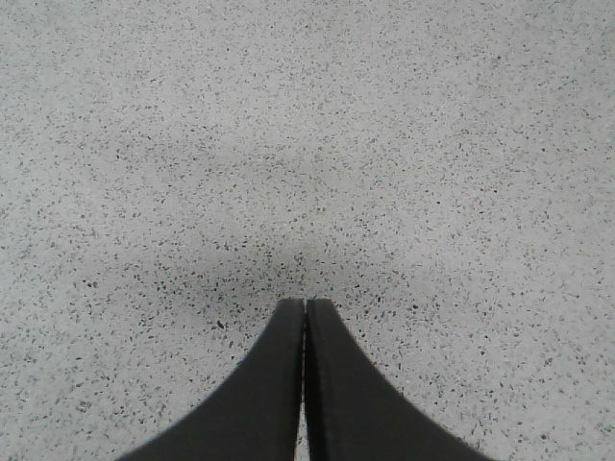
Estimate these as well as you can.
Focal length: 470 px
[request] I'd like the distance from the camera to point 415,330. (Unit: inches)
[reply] 11.3 in.
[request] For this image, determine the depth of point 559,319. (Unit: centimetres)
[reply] 29.0 cm.
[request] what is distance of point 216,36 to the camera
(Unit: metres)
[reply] 0.386 m.
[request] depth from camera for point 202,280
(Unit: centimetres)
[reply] 29.9 cm.
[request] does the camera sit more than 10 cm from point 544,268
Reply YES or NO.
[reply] YES.
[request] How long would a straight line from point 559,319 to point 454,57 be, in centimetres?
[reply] 21.3 cm.
